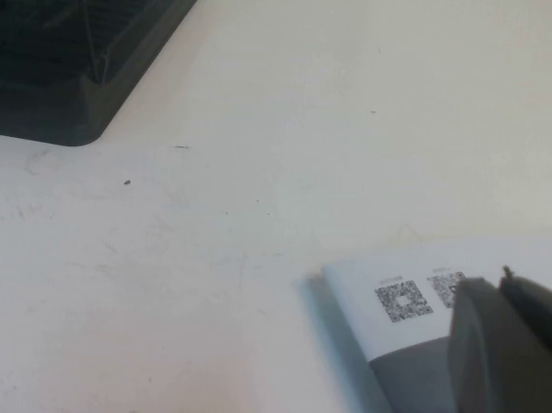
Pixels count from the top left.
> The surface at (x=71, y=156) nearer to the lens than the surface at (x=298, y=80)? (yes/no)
yes
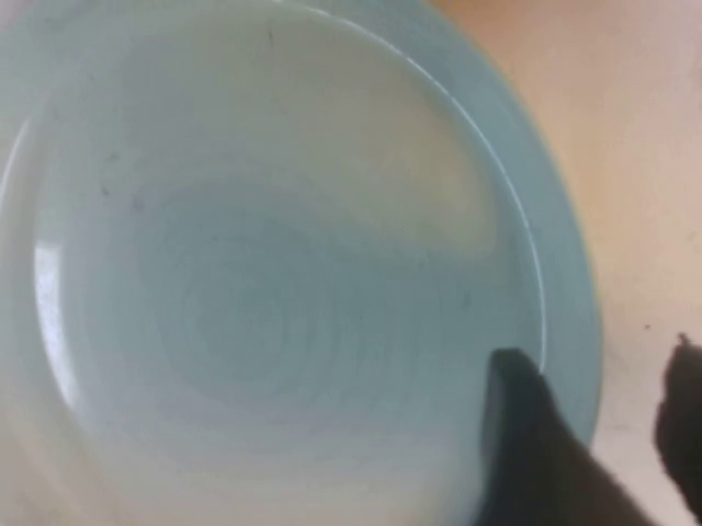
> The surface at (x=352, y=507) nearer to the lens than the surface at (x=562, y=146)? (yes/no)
no
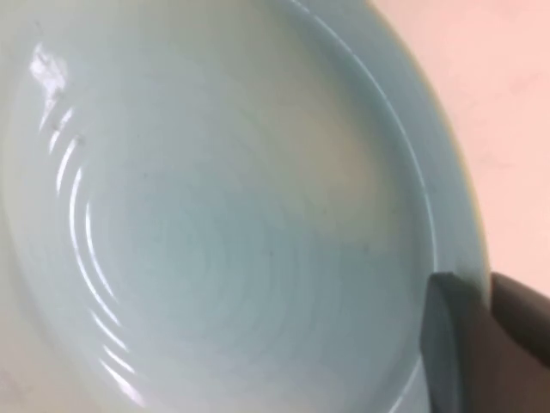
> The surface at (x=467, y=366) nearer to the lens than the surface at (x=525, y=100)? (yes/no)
yes
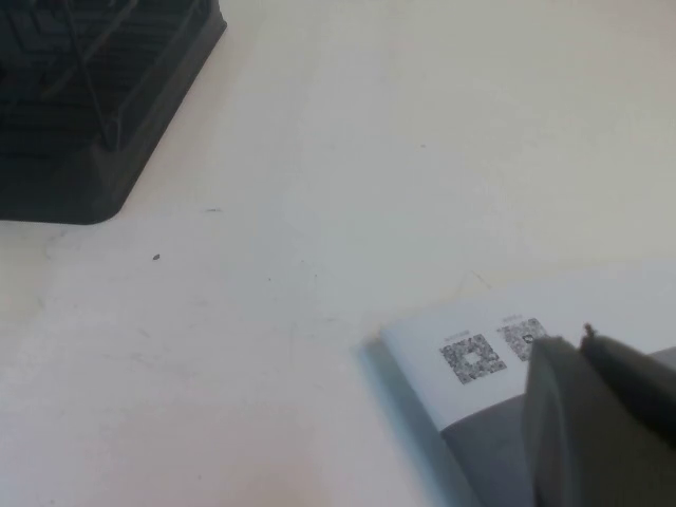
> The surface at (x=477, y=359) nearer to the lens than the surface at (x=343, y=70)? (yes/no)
yes
